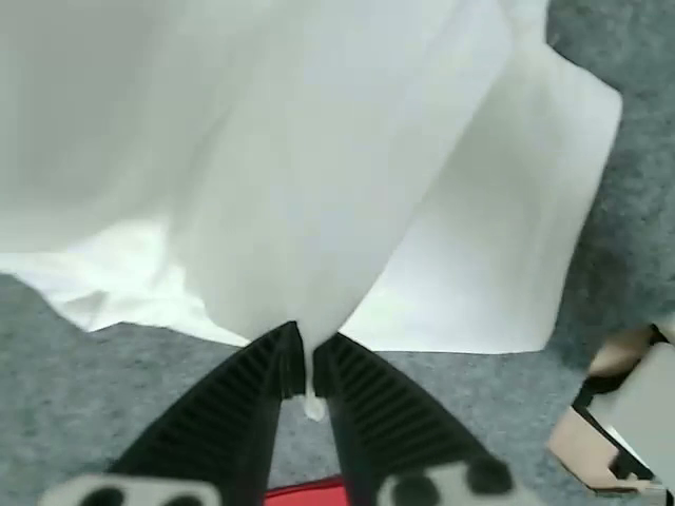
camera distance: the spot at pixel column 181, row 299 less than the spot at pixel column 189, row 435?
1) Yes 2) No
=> 2
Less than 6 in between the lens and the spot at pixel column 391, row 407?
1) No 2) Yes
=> 2
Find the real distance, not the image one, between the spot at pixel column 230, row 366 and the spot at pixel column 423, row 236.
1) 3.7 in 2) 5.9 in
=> 1
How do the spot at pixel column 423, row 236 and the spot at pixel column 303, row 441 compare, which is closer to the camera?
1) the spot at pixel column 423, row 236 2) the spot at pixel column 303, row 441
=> 1
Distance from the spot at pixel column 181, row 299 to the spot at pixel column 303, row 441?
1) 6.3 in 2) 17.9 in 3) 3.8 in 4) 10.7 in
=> 3
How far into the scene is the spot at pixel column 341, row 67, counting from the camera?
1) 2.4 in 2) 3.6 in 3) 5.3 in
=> 3
